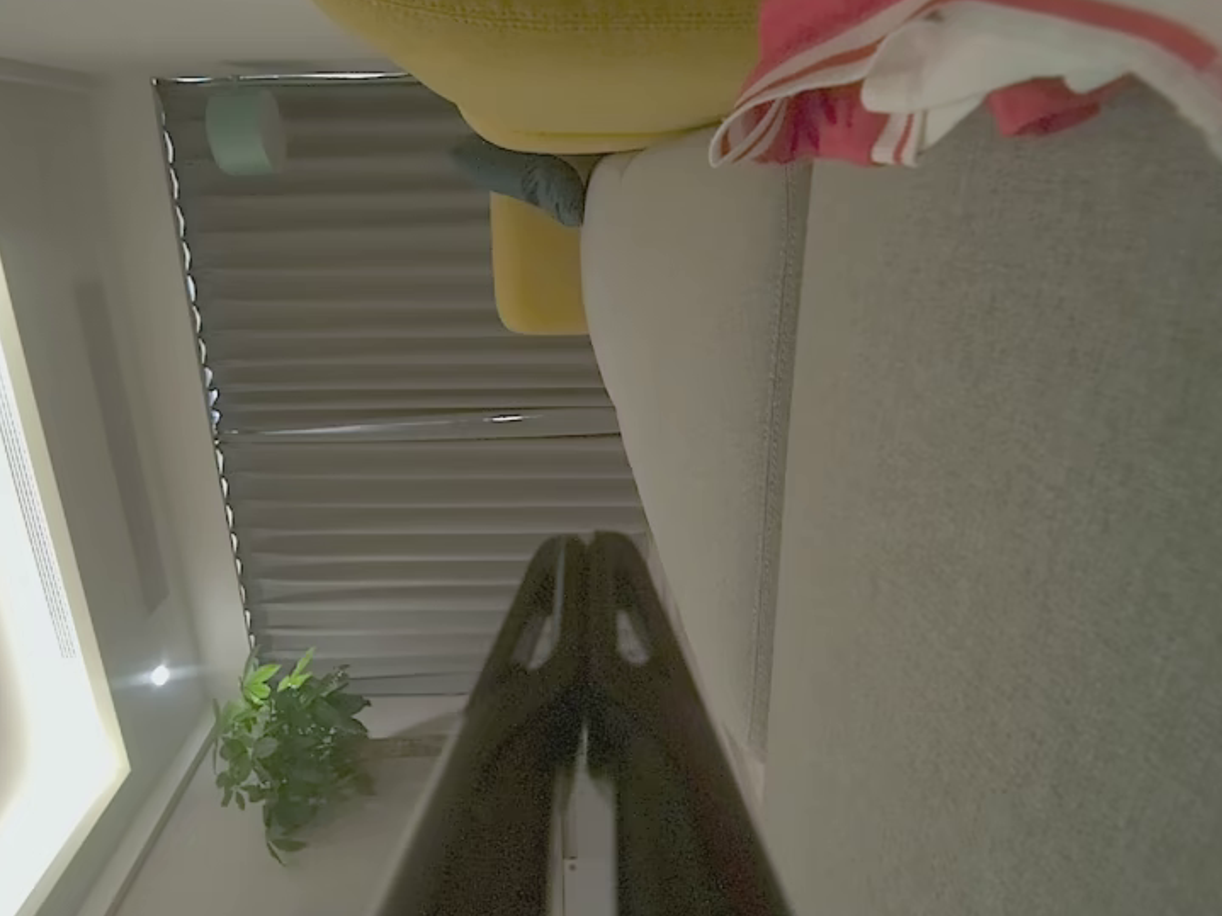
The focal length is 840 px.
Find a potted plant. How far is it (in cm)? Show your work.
Position in the image: (291, 748)
Opposite edges: (241, 683), (341, 804)
Size in pixels = √((341 - 241)² + (804 - 683)²) = 157 px
True size ≈ 71.9 cm
Depth = focal length × true size / size in pixels = 840 × 71.9 / 157 = 384.7 cm
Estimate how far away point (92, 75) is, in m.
3.299
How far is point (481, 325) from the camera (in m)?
3.810
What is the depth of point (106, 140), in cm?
342.7
